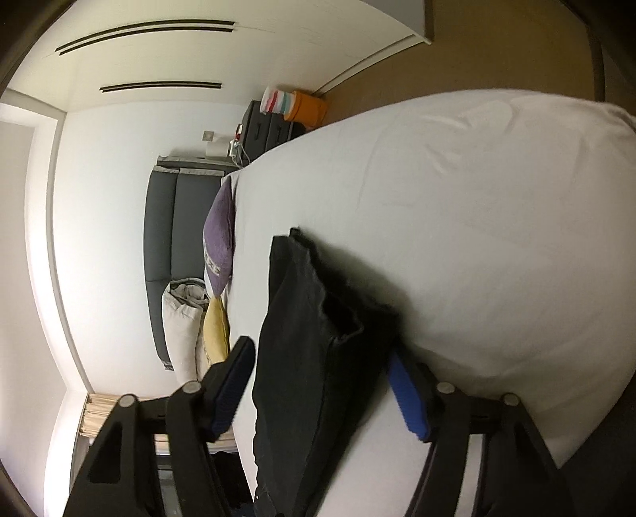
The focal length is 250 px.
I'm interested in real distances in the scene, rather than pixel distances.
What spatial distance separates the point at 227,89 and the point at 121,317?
229.2 centimetres

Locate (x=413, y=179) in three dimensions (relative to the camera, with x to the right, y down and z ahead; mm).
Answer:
(52, -53, 119)

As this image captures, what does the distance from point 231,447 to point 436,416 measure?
283.7 cm

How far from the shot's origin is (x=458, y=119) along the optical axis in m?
0.088

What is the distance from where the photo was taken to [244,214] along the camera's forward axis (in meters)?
0.691

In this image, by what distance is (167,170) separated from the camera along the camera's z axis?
1539 millimetres

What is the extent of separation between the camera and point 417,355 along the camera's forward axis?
112mm

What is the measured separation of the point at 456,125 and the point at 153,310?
7.848ft

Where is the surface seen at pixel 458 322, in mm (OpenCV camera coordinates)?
(61, 20, 93)

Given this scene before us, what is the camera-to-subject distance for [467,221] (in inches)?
3.55

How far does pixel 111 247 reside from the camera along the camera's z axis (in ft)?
5.364

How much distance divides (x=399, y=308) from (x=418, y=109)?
118 mm

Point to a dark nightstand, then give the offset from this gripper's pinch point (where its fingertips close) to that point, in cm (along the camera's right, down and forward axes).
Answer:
(265, 127), offset (-38.2, -111.7, 136.8)

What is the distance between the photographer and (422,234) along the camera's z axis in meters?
0.114

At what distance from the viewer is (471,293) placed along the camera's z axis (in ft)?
0.288

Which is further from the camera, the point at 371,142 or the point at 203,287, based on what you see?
the point at 203,287

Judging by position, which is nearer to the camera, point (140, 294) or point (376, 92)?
point (376, 92)

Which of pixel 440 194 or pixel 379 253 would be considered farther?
pixel 379 253

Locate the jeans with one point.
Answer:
[313,337]
